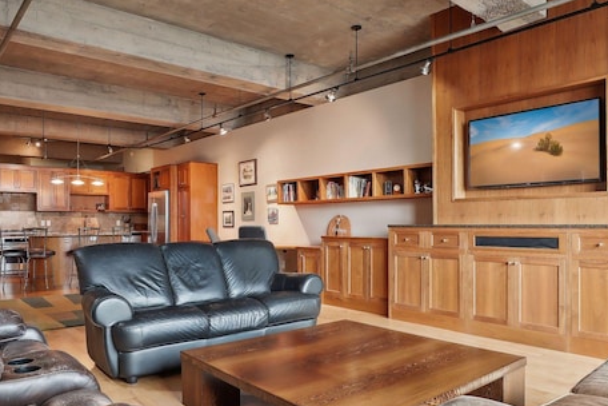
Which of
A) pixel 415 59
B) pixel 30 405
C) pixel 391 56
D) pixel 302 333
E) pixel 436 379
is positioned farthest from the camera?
pixel 415 59

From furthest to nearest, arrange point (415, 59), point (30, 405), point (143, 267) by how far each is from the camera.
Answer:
point (415, 59)
point (143, 267)
point (30, 405)

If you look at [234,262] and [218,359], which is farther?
[234,262]

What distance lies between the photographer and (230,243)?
4646 millimetres

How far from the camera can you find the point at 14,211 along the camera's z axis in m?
11.3

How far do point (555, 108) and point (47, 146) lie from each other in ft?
39.0

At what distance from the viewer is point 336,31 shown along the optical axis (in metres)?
5.98

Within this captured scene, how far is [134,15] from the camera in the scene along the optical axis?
18.1ft

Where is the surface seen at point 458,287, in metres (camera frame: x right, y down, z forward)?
(1.57, 0.87, 4.89)

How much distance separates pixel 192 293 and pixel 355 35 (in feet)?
12.6

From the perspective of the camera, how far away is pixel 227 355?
262cm

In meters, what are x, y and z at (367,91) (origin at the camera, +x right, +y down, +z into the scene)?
(0.86, -1.51, 6.67)

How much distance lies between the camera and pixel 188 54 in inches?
234

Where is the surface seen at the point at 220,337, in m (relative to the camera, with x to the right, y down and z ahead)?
(-0.64, 1.02, 3.59)

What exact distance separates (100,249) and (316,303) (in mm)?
1886

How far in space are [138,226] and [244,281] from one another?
9.69m

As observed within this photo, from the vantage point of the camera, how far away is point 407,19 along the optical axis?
223 inches

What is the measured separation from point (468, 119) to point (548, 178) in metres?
1.09

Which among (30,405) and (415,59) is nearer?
(30,405)

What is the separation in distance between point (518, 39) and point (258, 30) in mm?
2924

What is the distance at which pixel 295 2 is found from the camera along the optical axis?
5200 millimetres

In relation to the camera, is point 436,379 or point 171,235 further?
point 171,235

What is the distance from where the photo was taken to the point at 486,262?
469cm
